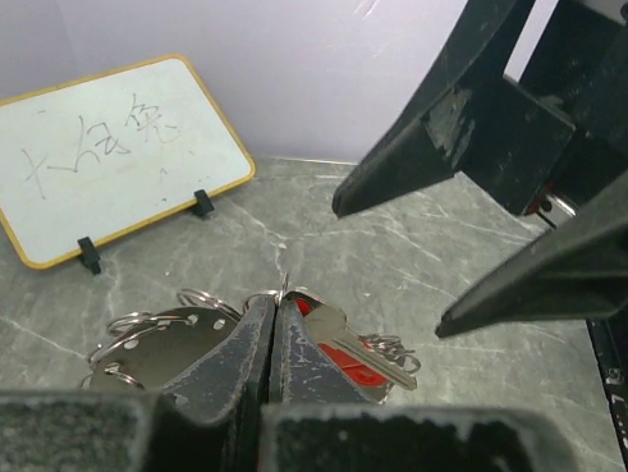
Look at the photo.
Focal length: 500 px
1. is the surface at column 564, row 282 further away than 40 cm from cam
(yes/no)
no
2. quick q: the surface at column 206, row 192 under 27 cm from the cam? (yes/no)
no
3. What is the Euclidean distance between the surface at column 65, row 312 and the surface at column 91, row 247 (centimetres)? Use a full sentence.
Measured in 3D, the distance from the surface at column 65, row 312 to the surface at column 91, row 247 is 7.5 cm.
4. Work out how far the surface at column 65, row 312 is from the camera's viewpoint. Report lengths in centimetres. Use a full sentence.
As far as I can tell, the surface at column 65, row 312 is 50.7 cm from the camera.
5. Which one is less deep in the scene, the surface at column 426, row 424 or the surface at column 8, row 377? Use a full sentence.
From the camera's viewpoint, the closer of the surface at column 426, row 424 and the surface at column 8, row 377 is the surface at column 426, row 424.
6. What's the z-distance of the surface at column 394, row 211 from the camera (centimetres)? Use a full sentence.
The picture puts the surface at column 394, row 211 at a depth of 63.2 cm.
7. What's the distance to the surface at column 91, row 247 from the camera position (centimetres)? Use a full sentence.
The depth at the surface at column 91, row 247 is 53.7 cm.
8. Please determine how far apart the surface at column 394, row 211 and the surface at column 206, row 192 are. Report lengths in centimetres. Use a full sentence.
Taking depth into account, the surface at column 394, row 211 and the surface at column 206, row 192 are 23.6 cm apart.
